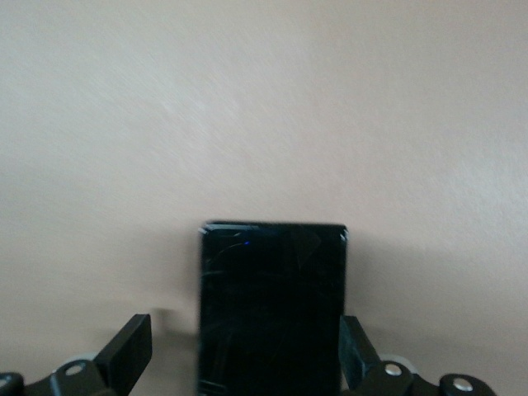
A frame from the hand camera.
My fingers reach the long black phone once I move 0.5 inches to the right, 0.6 inches up and 0.5 inches back.
